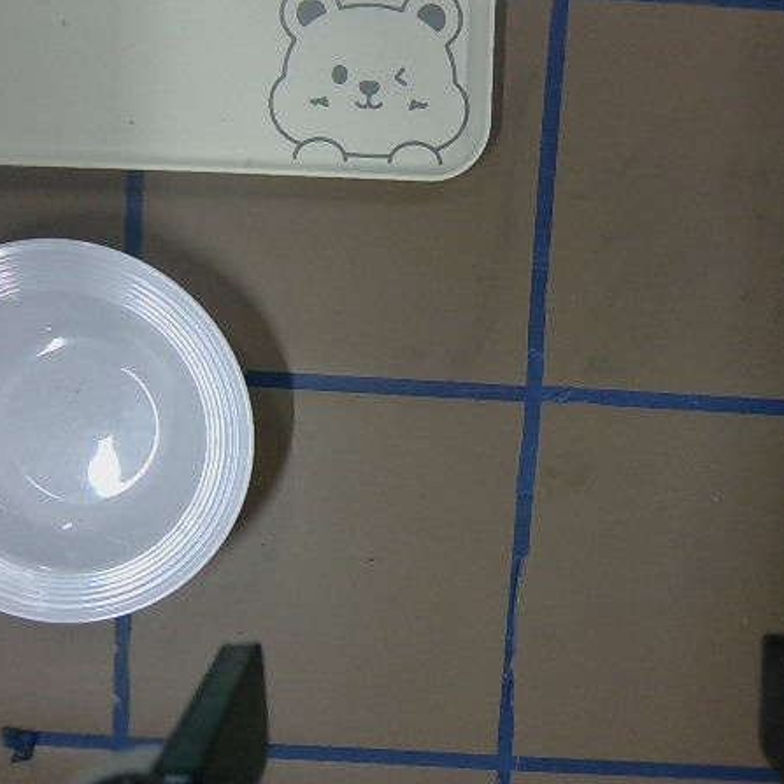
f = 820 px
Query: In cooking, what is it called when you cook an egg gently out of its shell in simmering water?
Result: Poaching
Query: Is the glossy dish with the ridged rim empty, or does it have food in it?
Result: The dish is empty.
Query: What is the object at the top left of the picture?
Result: It is a pale tray with a cartoon bear drawn on it.
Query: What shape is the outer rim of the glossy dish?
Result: Round
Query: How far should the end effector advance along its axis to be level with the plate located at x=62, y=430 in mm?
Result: approx. 330 millimeters
